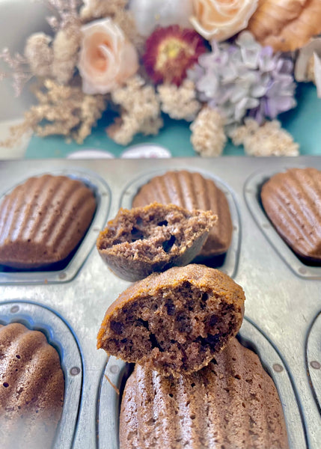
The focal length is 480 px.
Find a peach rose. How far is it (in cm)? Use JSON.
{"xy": [105, 57], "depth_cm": 37.4}
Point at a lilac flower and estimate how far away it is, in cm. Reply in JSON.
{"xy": [245, 80], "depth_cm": 37.2}
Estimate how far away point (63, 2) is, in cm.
34.4
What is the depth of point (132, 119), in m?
0.40
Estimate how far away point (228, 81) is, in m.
0.38
